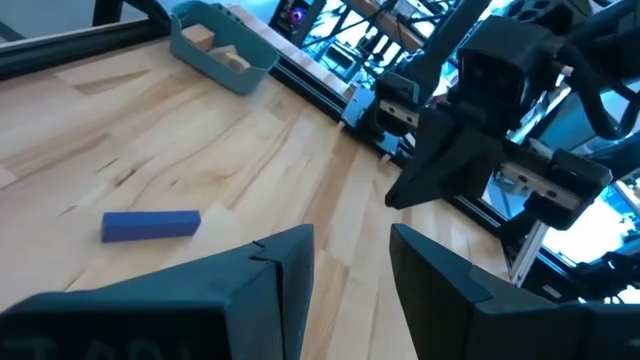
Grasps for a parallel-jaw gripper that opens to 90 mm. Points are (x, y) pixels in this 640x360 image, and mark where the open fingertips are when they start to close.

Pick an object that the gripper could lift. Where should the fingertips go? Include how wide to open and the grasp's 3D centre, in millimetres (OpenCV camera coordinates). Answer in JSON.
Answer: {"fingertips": [[124, 256], [170, 206]], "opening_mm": 65, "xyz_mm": [-155, 41, 288]}

